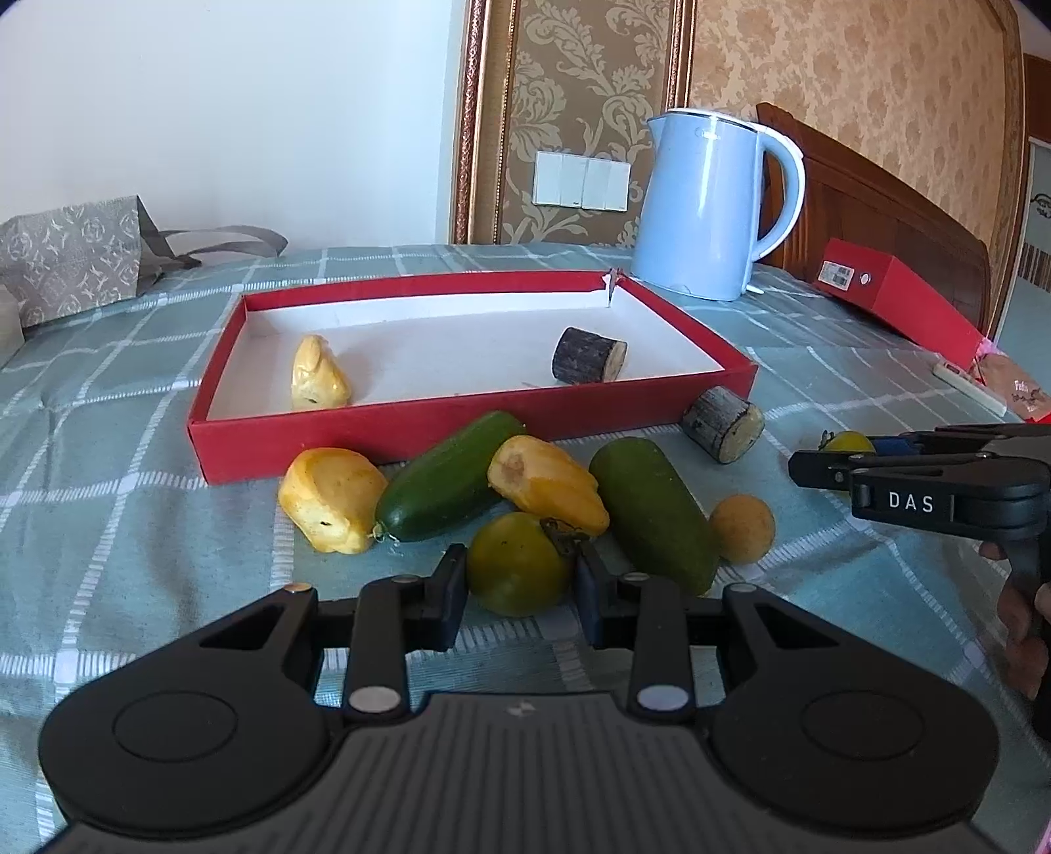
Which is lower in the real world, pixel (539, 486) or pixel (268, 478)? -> Pixel (268, 478).
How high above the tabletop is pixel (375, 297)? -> 0.022 metres.
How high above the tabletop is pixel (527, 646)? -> 0.000 metres.
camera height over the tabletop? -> 0.140 metres.
